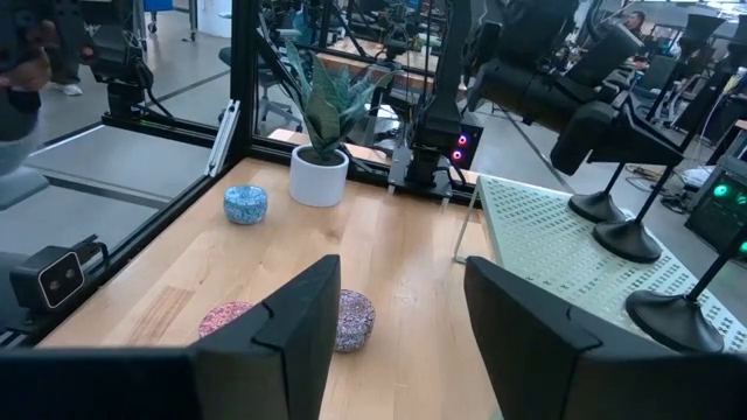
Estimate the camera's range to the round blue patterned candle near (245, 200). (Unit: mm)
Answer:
537 mm from the camera.
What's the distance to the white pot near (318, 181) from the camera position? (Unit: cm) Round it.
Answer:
I'd say 61 cm.
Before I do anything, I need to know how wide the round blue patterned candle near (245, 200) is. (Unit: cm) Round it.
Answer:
Maybe 6 cm.
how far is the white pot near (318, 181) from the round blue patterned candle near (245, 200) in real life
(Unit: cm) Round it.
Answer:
My estimate is 12 cm.
